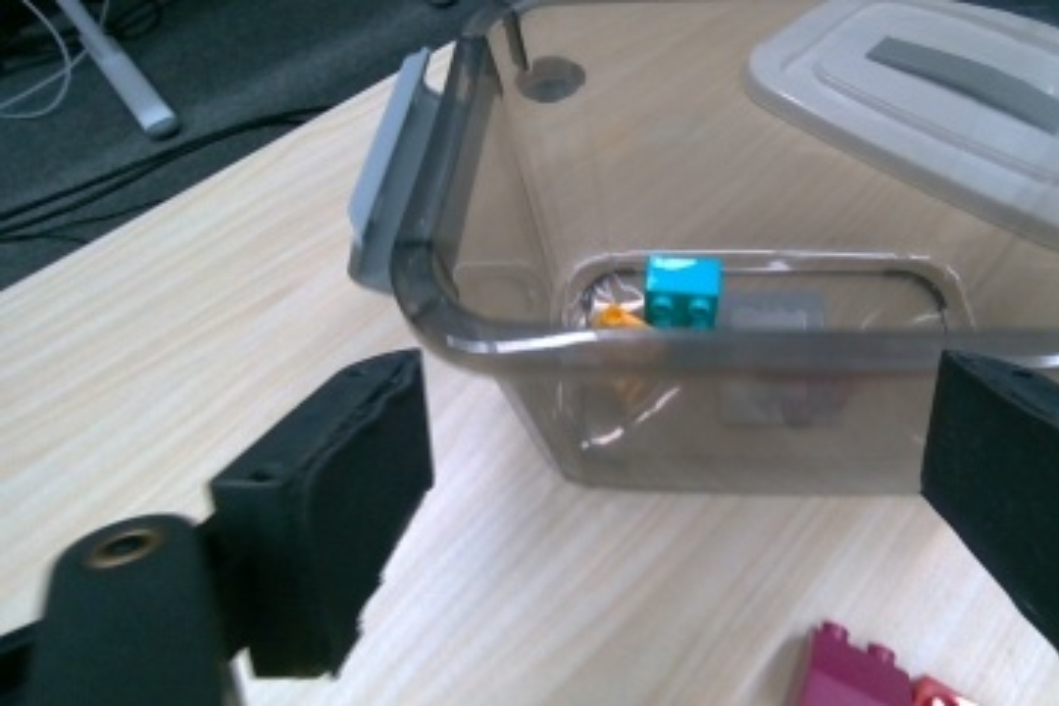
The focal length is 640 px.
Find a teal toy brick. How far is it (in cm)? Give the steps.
Location: (680, 277)
Opposite edges: (645, 292), (719, 292)
Size in pixels = 719 - 645 = 74 px
Real size ~ 3.1 cm
Distance from the camera = focal length * real size / size in pixels = 640 * 3.1 / 74 = 26.8 cm
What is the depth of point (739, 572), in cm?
24.1
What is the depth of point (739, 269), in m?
0.318
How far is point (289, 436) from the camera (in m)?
0.072
